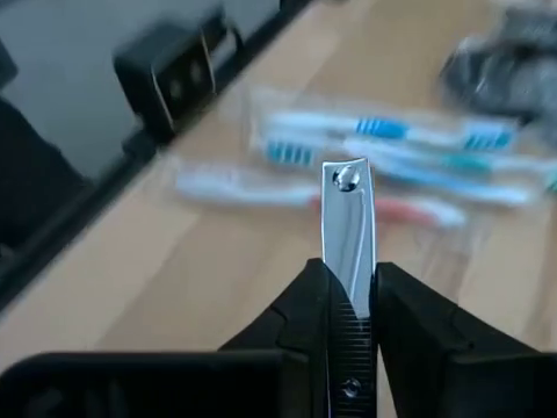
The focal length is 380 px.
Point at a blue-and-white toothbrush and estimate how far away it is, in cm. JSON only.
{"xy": [484, 135], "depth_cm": 23.2}
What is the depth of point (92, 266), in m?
0.184
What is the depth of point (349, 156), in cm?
22.6
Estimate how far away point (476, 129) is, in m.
0.233
